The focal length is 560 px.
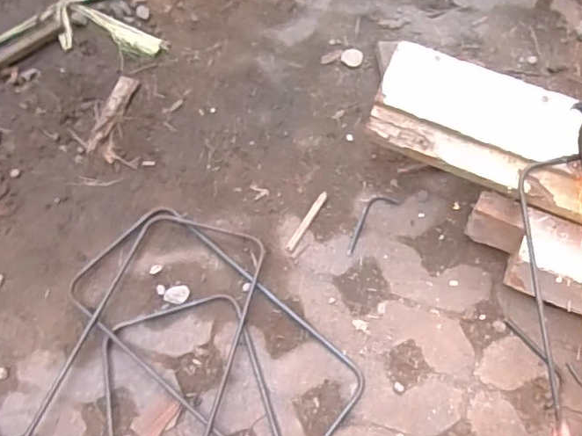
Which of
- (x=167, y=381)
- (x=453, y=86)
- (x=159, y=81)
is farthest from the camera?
(x=159, y=81)

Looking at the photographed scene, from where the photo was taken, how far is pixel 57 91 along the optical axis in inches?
32.51

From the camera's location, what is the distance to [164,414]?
0.649 meters

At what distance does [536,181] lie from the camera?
1.868ft

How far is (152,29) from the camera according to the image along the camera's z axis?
0.841 meters

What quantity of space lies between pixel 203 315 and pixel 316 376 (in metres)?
0.154

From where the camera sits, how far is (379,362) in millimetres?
644

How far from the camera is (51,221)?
755 mm

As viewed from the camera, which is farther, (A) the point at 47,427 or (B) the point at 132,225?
(B) the point at 132,225

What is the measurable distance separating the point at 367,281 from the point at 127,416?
31.4 cm

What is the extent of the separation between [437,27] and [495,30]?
0.275ft

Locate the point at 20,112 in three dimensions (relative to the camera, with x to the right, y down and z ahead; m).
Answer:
(-0.362, -0.144, 0.817)

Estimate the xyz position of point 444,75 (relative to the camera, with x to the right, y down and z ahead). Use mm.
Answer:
(169, -158, 597)

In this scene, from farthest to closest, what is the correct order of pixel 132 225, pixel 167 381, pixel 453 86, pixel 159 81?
pixel 159 81, pixel 132 225, pixel 167 381, pixel 453 86

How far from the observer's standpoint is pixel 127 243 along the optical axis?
2.381 feet

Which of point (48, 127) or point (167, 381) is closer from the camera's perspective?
point (167, 381)

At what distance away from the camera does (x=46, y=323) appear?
27.88 inches

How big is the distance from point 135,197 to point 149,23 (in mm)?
272

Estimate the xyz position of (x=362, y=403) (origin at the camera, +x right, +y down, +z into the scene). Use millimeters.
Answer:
(83, 212, 631)

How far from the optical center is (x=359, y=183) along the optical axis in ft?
2.380

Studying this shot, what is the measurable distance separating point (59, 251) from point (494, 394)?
558mm

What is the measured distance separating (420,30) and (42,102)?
538 millimetres

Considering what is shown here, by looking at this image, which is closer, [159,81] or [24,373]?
[24,373]
